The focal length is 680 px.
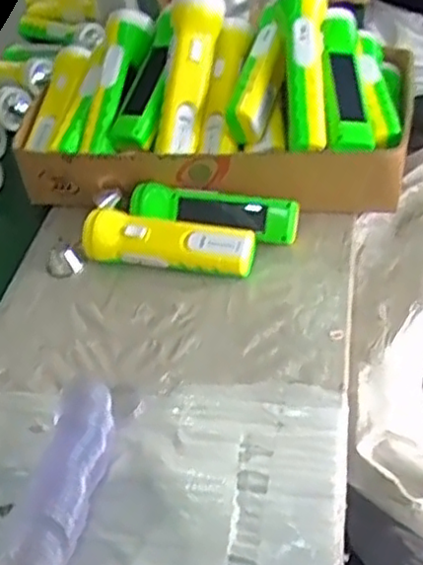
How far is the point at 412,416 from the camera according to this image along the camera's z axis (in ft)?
1.90

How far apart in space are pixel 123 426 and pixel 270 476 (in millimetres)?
121

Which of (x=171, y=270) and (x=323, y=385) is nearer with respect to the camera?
(x=323, y=385)

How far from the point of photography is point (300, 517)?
17.79 inches

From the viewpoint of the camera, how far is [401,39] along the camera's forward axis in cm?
93.1

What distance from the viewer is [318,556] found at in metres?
0.43

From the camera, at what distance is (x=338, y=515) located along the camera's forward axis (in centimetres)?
45.0

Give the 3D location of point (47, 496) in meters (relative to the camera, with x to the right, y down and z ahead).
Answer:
(-0.113, 0.147, 0.457)

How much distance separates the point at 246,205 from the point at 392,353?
0.598 feet

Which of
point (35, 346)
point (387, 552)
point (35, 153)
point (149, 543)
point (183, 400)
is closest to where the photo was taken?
point (149, 543)

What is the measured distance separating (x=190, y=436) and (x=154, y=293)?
0.488 feet

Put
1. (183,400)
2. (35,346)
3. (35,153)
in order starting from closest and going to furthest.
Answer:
(183,400) < (35,346) < (35,153)

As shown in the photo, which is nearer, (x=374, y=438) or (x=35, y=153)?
(x=374, y=438)

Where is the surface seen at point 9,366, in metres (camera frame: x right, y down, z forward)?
(-0.169, 0.070, 0.563)

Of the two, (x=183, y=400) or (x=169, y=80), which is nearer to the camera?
(x=183, y=400)

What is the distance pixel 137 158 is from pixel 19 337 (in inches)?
7.43

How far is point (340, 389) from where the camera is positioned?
1.726 feet

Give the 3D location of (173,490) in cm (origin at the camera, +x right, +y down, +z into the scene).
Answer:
(-2.7, 14.6, 46.9)

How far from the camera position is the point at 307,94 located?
557 mm

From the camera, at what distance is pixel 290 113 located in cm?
57.2

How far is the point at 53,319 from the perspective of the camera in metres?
0.60

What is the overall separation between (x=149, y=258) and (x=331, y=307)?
6.52 inches

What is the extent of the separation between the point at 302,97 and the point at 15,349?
1.032 ft
